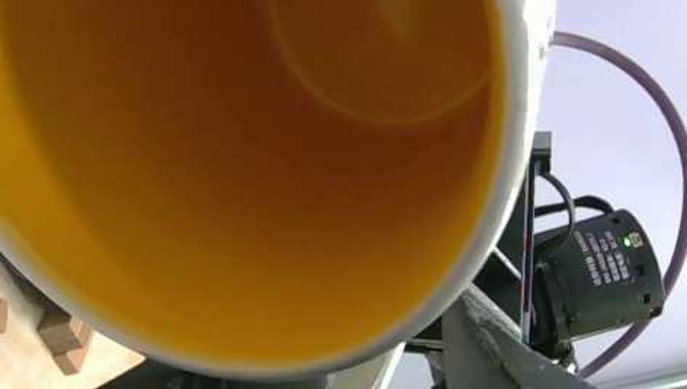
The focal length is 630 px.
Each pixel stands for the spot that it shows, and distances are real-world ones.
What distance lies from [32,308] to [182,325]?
499 millimetres

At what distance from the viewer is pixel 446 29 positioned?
0.14 m

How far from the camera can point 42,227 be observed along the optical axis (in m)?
0.09

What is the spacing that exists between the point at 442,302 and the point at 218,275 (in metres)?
0.04

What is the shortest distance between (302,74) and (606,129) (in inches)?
27.54

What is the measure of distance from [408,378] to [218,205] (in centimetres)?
76.3

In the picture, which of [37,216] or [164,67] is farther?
[164,67]

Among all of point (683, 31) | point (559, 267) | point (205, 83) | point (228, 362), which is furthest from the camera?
point (683, 31)

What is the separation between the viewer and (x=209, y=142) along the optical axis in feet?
0.41

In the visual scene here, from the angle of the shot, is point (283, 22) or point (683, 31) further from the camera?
point (683, 31)

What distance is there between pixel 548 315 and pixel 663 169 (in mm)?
574

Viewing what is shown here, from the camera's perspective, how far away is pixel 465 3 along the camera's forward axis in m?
0.14

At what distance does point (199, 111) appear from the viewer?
0.13 m

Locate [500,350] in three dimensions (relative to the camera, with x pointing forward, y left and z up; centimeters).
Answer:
(10.2, -2.6, -2.6)

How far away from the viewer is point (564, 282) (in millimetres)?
294

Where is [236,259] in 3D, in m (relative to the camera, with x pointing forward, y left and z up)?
(0.107, 0.018, -0.011)

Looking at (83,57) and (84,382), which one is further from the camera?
(84,382)

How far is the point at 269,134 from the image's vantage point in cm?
13.7

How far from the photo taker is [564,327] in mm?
296

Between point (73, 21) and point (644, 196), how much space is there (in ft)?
2.65

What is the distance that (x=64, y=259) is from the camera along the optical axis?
0.09m

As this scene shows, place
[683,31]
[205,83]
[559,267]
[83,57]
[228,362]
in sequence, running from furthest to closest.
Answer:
[683,31] → [559,267] → [205,83] → [83,57] → [228,362]

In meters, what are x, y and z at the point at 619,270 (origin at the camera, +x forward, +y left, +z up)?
(0.291, -0.129, -0.036)
